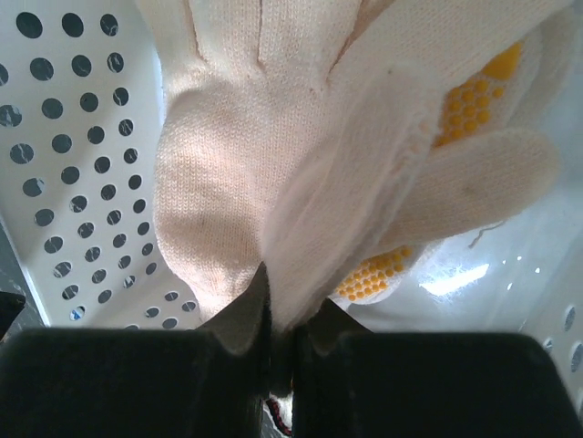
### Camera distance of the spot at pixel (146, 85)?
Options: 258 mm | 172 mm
172 mm

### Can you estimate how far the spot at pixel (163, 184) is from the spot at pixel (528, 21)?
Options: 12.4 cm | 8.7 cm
12.4 cm

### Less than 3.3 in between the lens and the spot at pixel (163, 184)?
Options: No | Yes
No

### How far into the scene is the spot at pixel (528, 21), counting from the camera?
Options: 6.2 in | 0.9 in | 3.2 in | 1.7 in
3.2 in

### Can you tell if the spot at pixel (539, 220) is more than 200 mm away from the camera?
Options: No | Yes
No

